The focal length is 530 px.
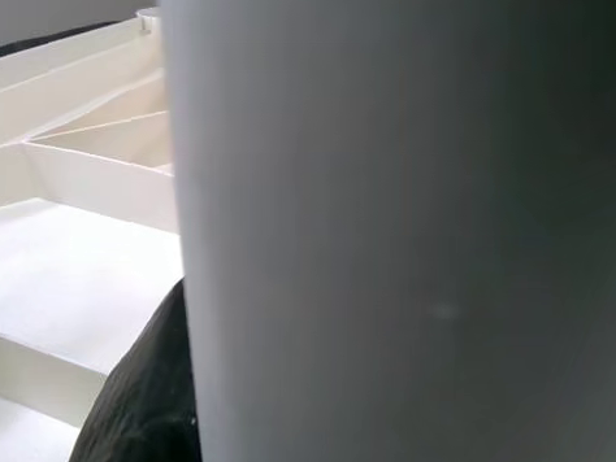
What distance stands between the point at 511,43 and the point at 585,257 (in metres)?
0.024

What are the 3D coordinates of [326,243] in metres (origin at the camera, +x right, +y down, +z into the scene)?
(0.002, 0.001, 0.058)

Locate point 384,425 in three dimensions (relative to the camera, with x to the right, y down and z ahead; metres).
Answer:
(0.009, 0.023, 0.063)

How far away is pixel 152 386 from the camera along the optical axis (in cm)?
6.8

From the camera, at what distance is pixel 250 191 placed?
0.060 meters

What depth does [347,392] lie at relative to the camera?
6.2 cm

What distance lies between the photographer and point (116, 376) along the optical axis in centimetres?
7.3

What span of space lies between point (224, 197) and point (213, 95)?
0.012 m

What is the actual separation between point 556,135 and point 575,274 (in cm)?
1.6

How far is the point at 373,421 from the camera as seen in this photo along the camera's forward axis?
0.207 ft

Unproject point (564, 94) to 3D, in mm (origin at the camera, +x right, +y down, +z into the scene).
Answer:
(23, -13, 48)

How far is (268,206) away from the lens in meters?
0.060

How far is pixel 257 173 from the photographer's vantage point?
5.9 centimetres

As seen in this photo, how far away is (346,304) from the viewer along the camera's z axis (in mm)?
59

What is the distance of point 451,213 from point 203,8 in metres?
0.035

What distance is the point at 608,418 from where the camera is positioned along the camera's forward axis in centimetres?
6.6

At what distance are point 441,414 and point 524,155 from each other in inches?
1.22

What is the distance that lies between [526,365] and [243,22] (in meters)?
0.048
